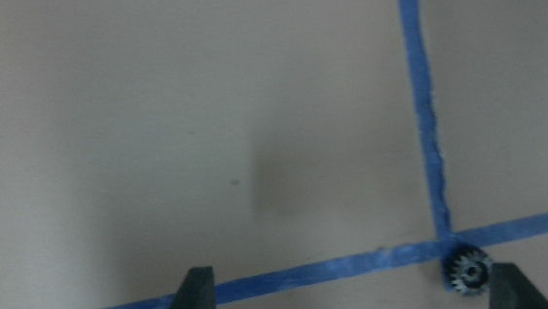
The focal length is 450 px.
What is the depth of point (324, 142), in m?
0.21
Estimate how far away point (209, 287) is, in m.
0.14
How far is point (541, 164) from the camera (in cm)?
21.6
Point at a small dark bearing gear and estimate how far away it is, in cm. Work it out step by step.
Position in the image: (468, 266)
Endpoints: (462, 295), (471, 246)
Size in pixels = √((471 − 462)² + (295 − 246)²) = 50 px
True size ≈ 2.4 cm
Depth = focal length × true size / size in pixels = 450 × 2.4 / 50 = 21.6 cm
